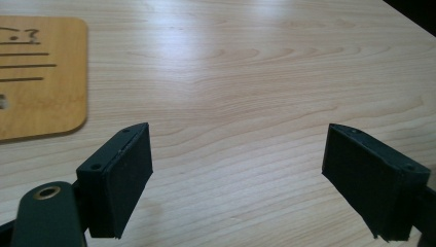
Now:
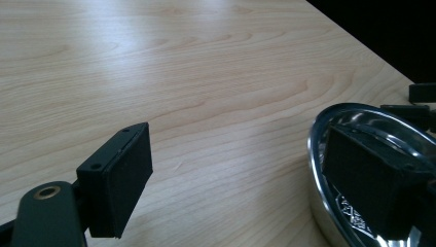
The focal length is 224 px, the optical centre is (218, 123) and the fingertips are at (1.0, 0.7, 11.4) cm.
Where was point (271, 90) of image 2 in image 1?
[390, 101]
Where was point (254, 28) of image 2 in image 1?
[361, 42]
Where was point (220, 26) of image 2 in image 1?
[331, 39]
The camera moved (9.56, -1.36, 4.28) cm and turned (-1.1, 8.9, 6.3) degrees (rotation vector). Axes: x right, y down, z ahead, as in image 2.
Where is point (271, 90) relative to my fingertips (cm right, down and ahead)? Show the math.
Same point in image 1: (390, 101)
Lens distortion: small
Corrected for the turn = (390, 101) rotated by (1.1, -8.9, -6.3) degrees = (337, 84)
Shift in x = 337 - 271 = 66 px
Pixels from centre = 337 - 218 = 119 px
Depth = (focal length · move right - pixels from centre · move ahead) / shift = (224 · 9.56 - 119 · 4.28) / 66 = (2141.44 - 509.32) / 66 = 1632.12 / 66 = 24.7 cm
Right of the camera ≈ 6.0 cm
Down from the camera ≈ -3.7 cm
Offset = (right, down, depth) - fingertips = (6.0, -3.7, 24.7) - (1.0, 0.7, 11.4) = (5.0, -4.4, 13.3) cm
Would closing now pinch that exact spot? no
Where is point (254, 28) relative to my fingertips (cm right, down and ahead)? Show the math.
Same point in image 1: (361, 42)
Lens distortion: small
Corrected for the turn = (361, 42) rotated by (1.1, -8.9, -6.3) degrees = (308, 31)
Shift in x = 308 - 254 = 54 px
Pixels from centre = 308 - 218 = 90 px
Depth = (focal length · move right - pixels from centre · move ahead) / shift = (224 · 9.56 - 90 · 4.28) / 54 = (2141.44 - 385.2) / 54 = 1756.24 / 54 = 32.5 cm
Right of the camera ≈ 5.3 cm
Down from the camera ≈ -14.0 cm
Offset = (right, down, depth) - fingertips = (5.3, -14.0, 32.5) - (1.0, 0.7, 11.4) = (4.3, -14.7, 21.1) cm
Would closing now pinch that exact spot? no
